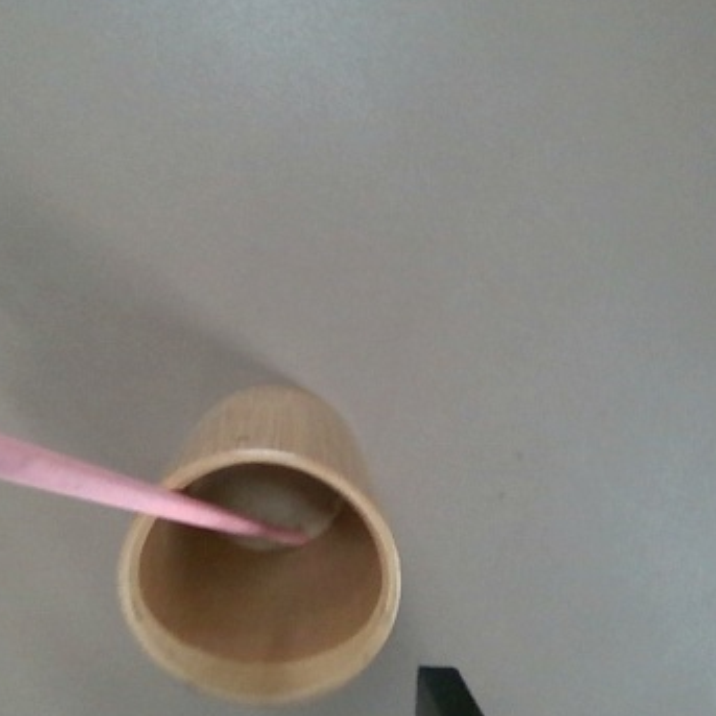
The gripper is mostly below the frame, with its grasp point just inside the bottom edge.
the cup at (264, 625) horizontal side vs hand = right
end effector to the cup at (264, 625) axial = 4.3 in
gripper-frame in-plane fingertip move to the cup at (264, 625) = 0.8 in to the right, 1.3 in down
